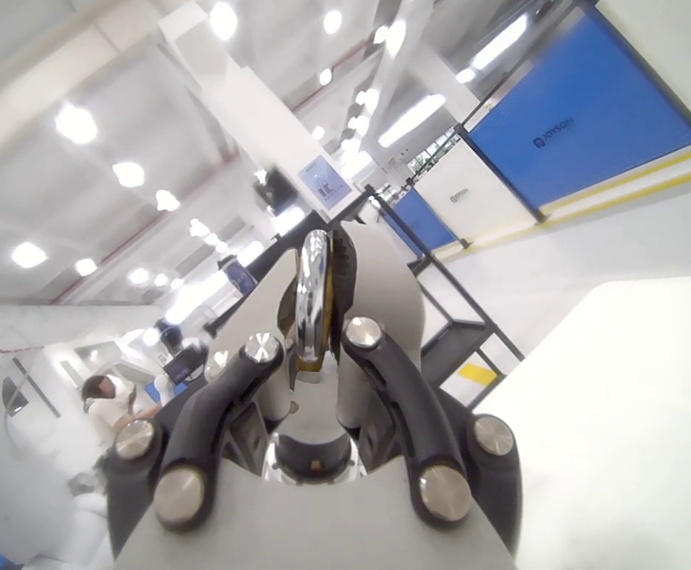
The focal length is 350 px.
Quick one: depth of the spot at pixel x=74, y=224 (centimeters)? The distance between the lens and the spot at pixel x=74, y=224 is 429 centimeters.
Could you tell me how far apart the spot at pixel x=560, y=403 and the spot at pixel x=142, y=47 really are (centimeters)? Taking depth into account, the spot at pixel x=560, y=403 and the spot at pixel x=142, y=47 are 376 centimeters apart.
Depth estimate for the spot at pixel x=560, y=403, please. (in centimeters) From the viewpoint of this photo, the spot at pixel x=560, y=403 is 50 centimeters away.
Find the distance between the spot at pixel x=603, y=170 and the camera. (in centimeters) The spot at pixel x=603, y=170 has a depth from the camera of 241 centimeters.
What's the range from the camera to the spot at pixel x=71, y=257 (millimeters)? The estimated depth of the spot at pixel x=71, y=257 from the camera is 4757 millimeters.
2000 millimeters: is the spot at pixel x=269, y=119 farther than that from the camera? yep
